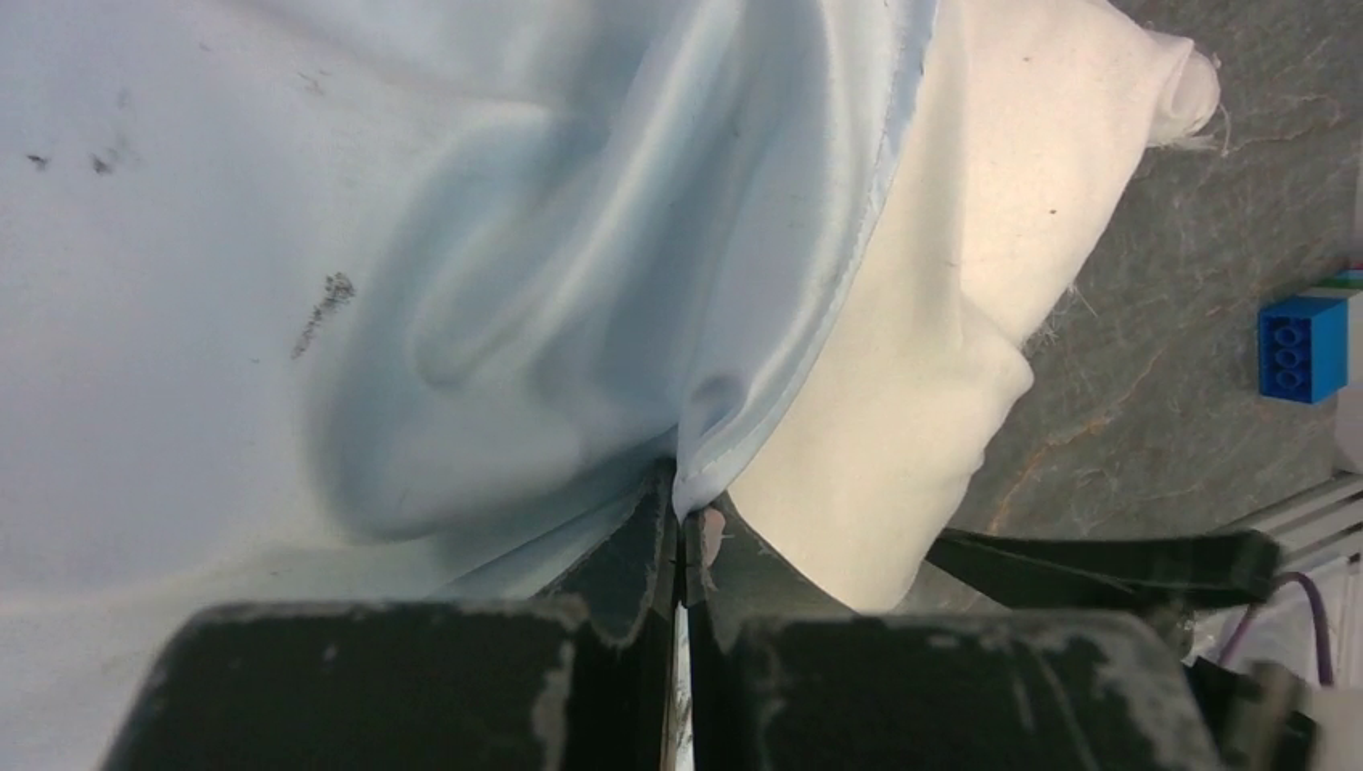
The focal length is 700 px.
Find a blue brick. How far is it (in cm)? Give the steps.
Location: (1304, 325)
Edges: (1303, 297), (1303, 402)
Apparent size = 402 - 297 = 105 px
True size ~ 7.2 cm
Depth = focal length * true size / apparent size = 700 * 7.2 / 105 = 48.0 cm
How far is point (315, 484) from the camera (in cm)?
16.3
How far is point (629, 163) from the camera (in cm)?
15.1
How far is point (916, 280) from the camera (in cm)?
16.3
